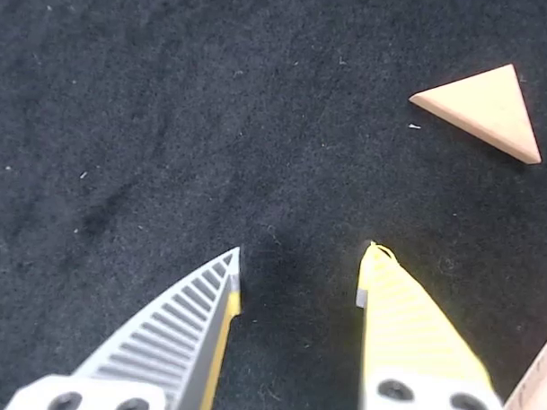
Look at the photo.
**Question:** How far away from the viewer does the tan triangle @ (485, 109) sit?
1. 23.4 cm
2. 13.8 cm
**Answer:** 2. 13.8 cm

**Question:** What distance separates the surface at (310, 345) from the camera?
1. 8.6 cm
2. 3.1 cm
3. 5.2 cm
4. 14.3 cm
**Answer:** 4. 14.3 cm

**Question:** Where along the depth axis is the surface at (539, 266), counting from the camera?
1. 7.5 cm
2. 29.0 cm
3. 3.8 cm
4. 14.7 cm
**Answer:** 4. 14.7 cm

